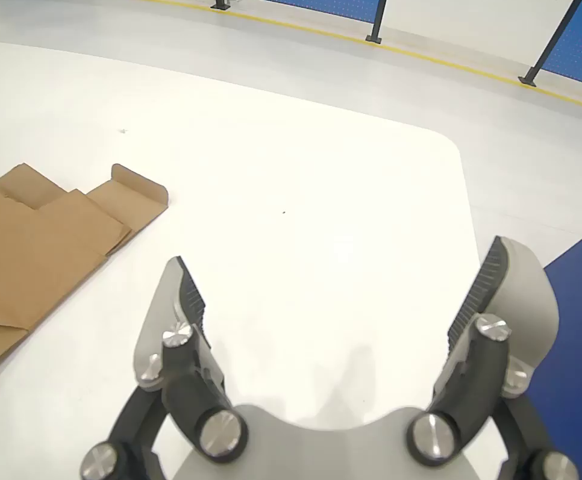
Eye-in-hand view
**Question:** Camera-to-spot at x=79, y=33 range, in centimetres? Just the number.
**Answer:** 232

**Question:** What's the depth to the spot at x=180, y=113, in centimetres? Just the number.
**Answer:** 44

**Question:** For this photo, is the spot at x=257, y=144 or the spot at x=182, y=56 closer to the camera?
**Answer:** spot at x=257, y=144

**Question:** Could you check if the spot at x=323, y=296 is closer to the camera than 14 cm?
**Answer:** no

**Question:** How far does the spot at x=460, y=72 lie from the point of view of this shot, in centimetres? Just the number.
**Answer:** 230

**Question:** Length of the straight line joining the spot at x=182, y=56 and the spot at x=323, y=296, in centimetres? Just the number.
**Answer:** 245

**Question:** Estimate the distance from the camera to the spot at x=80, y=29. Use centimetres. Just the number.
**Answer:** 237

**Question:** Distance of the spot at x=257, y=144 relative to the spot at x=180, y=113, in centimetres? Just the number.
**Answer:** 13

